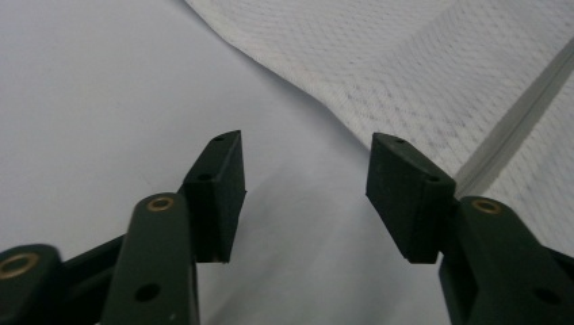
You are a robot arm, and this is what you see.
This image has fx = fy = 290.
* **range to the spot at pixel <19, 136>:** 0.140 m
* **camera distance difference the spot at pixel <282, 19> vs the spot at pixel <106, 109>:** 0.035 m
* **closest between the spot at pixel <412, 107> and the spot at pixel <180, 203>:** the spot at pixel <180, 203>
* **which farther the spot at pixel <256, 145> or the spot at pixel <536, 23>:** the spot at pixel <536, 23>
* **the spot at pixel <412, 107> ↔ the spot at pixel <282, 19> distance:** 0.098 m
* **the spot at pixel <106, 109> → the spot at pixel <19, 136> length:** 0.040 m
